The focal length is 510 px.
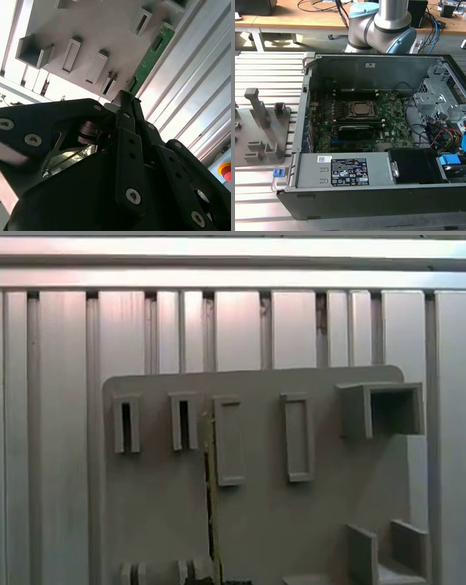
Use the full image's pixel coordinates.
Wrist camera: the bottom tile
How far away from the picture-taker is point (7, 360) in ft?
1.07

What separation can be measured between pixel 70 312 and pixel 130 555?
6.59 inches

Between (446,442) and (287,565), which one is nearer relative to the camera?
(287,565)

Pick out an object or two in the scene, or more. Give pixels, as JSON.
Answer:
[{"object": "ram", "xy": [211, 491]}]

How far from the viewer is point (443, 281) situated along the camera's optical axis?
373 mm

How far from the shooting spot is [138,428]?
0.31 meters

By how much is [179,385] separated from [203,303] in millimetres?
61

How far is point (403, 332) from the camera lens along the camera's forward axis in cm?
36.9

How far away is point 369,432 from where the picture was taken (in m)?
0.32

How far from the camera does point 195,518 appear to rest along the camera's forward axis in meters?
0.34

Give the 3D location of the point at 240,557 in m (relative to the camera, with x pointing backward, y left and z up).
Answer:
(-0.341, -0.005, -0.099)

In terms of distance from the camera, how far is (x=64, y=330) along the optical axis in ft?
1.09

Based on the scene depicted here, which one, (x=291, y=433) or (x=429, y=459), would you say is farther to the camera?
(x=429, y=459)

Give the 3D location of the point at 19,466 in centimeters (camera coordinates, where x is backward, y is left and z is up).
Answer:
(-32.7, 14.3, -3.8)

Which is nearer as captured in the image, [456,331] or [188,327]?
[188,327]

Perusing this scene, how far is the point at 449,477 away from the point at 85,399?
260 millimetres

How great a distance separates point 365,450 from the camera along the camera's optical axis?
0.35 meters

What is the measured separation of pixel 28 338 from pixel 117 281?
0.238 feet
